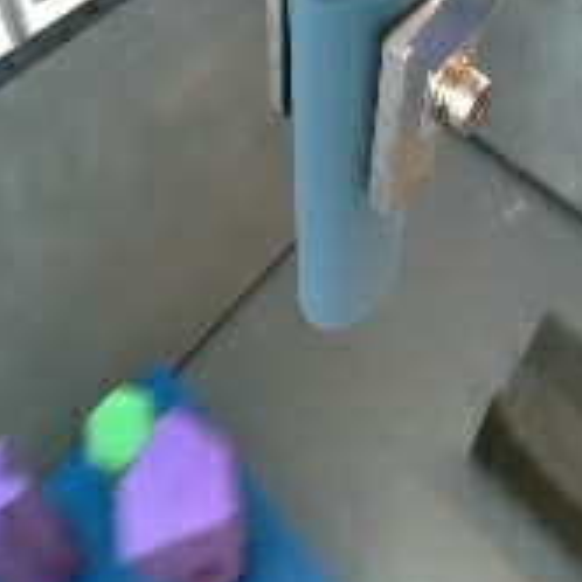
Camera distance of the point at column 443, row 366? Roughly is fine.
46 cm

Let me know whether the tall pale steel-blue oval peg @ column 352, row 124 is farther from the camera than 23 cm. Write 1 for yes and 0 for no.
0

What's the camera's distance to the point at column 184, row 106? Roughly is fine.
46 cm

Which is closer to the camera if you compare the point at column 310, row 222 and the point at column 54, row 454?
the point at column 310, row 222

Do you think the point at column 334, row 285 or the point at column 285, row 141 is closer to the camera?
the point at column 334, row 285

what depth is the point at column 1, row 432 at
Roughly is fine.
40 cm

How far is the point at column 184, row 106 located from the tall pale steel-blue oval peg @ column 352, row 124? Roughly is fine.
35 cm

